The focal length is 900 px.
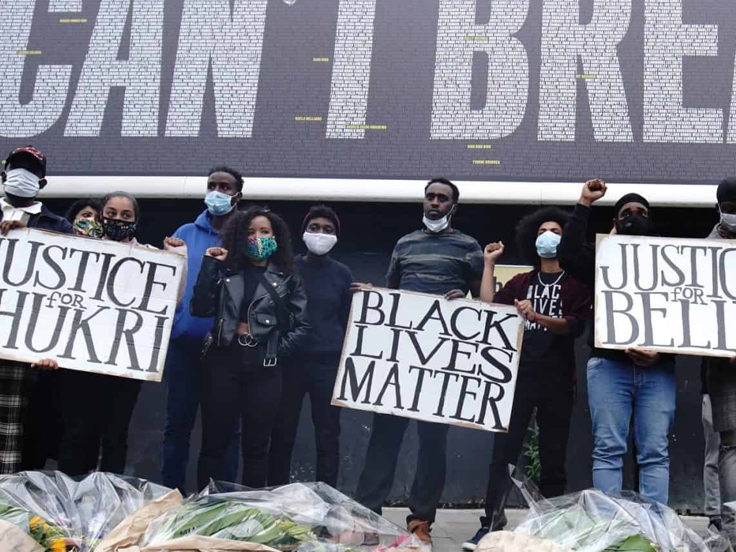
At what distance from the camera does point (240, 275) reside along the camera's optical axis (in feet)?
17.7

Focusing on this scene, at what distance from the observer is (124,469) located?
5.60 m

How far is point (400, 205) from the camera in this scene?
24.1ft

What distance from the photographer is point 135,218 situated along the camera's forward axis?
561 cm

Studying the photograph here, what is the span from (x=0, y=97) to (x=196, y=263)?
12.2 feet

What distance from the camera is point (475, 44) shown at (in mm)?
7592

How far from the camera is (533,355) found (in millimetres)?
5014

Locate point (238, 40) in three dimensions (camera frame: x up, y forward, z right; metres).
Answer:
(2.01, 8.09, -1.06)

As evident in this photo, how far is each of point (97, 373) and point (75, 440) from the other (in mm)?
383

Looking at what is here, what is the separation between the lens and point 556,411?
487 cm

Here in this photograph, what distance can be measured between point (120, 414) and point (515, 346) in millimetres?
2265

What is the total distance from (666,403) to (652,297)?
582 millimetres

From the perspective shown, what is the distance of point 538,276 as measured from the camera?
517cm

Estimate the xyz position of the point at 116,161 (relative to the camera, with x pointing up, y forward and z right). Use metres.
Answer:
(0.94, 7.96, -2.02)

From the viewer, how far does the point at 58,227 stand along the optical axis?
18.1 feet

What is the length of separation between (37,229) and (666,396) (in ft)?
11.7

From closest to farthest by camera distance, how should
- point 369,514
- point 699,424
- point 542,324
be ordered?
point 369,514
point 542,324
point 699,424

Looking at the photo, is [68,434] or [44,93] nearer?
[68,434]

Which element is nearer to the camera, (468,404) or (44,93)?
(468,404)

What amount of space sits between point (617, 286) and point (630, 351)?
408 millimetres

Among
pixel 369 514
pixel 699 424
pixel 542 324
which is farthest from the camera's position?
pixel 699 424

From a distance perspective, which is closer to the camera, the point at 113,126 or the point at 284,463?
the point at 284,463

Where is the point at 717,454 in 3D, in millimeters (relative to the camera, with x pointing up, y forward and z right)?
(-1196, 5639, 2327)
